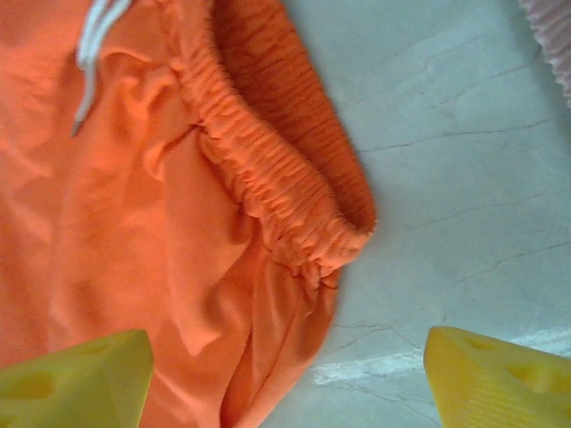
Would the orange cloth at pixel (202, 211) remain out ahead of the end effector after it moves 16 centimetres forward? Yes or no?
No.
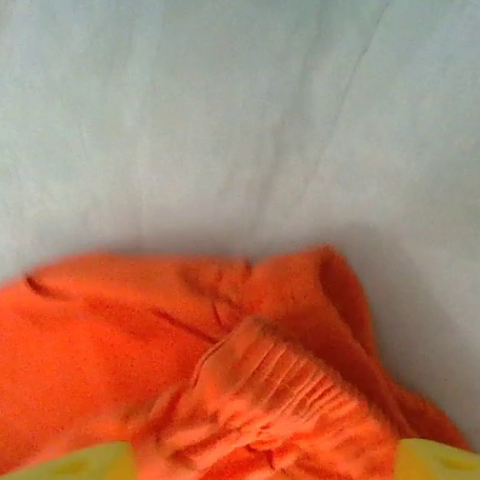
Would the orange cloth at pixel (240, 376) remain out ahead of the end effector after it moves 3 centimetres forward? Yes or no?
Yes.
